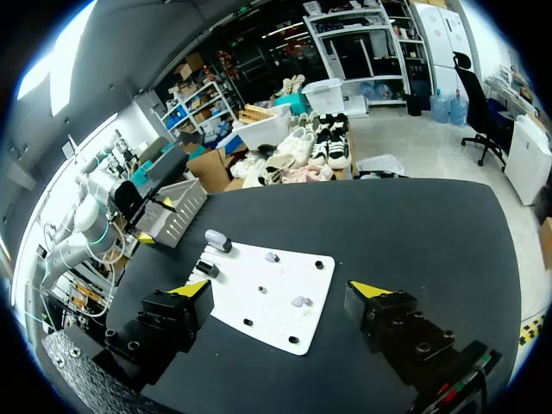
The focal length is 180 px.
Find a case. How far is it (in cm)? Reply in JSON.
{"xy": [215, 239], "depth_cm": 34.3}
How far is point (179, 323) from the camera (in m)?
0.06
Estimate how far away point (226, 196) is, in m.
0.55
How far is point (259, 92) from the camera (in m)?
3.18
